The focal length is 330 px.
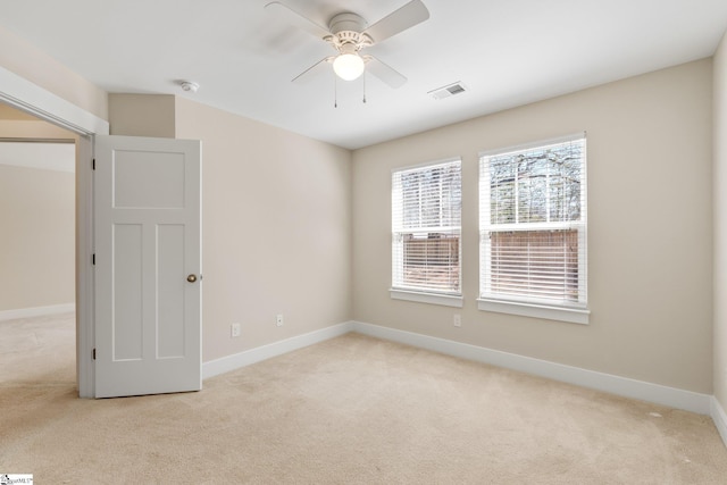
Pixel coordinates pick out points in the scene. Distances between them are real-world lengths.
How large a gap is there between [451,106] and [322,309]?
9.29 feet

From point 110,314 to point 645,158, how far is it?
4447 millimetres

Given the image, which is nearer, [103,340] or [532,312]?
[103,340]

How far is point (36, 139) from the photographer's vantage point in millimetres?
3076

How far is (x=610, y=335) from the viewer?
9.15ft

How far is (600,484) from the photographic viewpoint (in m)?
1.74

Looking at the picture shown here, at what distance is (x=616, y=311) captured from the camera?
2.76 meters

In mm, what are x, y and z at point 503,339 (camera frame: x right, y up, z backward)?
(1420, -977, -3381)

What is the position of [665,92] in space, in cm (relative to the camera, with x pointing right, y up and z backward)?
(230, 114, -255)

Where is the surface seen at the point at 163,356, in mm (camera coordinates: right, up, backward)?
(-1682, -953, -2803)

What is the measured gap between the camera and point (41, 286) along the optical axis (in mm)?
5887

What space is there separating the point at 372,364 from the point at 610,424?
200cm

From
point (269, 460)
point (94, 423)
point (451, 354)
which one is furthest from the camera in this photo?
point (451, 354)

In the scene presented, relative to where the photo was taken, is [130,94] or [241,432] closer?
[241,432]

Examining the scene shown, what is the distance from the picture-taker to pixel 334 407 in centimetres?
257

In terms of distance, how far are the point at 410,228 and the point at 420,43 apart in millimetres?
2281

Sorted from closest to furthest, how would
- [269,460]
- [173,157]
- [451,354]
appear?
[269,460] < [173,157] < [451,354]

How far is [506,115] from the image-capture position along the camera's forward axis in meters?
3.36

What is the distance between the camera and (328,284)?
445 cm

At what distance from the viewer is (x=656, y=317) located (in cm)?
260

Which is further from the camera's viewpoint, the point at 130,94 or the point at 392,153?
the point at 392,153

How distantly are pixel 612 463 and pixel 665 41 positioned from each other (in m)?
2.66

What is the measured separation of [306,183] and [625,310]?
11.3 ft
